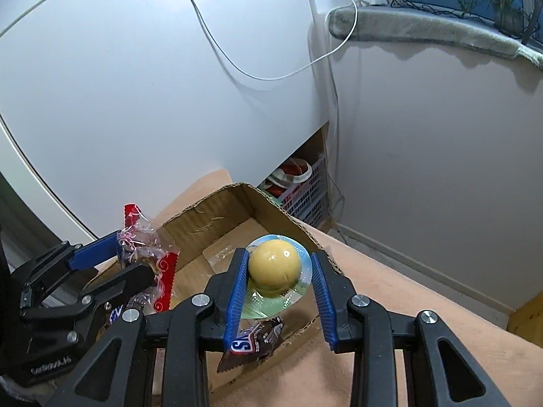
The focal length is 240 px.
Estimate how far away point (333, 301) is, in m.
0.078
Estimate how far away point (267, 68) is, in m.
0.416
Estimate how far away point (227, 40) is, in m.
0.324
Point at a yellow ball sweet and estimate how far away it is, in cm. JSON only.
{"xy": [275, 264], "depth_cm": 10.6}
